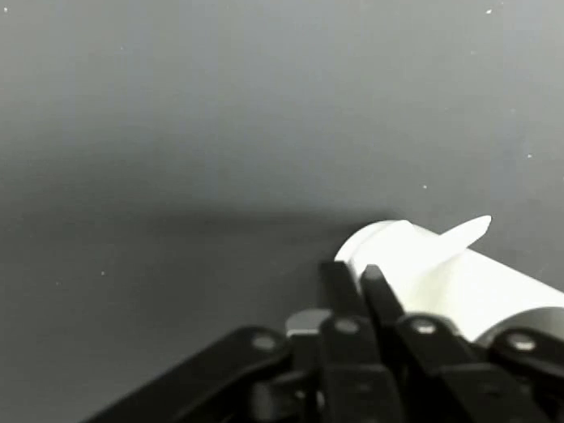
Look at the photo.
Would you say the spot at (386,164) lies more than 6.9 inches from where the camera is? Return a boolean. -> true
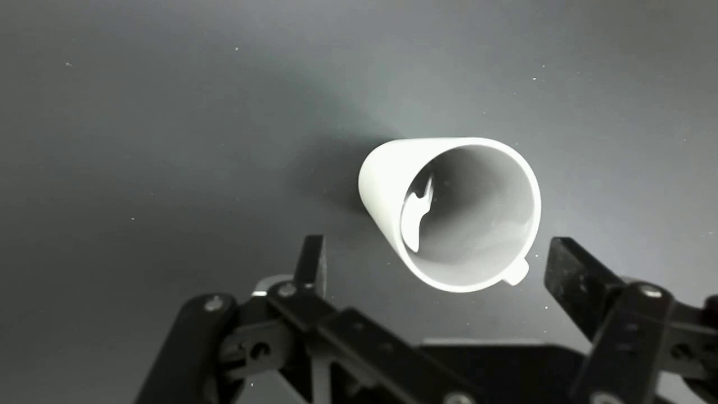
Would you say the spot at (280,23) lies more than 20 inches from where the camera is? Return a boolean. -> false
